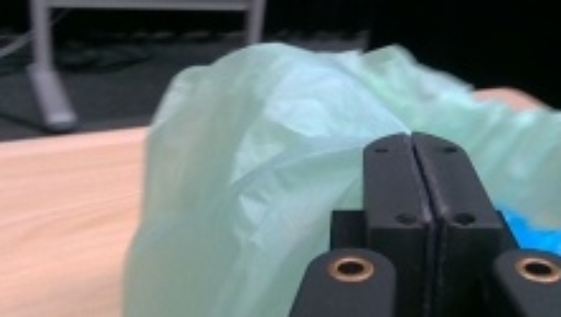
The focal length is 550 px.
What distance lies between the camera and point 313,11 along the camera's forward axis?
271.7 cm

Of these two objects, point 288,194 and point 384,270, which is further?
point 288,194

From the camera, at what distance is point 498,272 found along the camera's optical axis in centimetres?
7.0

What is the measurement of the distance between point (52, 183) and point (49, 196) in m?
0.016

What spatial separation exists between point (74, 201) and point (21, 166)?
0.057 metres

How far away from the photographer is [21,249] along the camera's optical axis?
35.5cm

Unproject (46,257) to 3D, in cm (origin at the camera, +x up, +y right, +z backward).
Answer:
(-5.9, -13.7, -35.3)

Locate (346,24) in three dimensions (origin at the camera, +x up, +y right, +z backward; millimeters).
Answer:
(700, 346, -2829)

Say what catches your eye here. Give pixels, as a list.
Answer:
- green film [257,171]

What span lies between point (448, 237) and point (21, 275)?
0.314m

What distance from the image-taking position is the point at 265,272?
131 mm

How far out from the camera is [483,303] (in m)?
0.079

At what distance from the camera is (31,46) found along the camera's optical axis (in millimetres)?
2175

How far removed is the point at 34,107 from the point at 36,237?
5.348ft

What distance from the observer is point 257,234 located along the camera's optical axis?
0.138 m

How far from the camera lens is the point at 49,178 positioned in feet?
1.375

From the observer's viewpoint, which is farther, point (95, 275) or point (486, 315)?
point (95, 275)

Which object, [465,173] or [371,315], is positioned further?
[465,173]
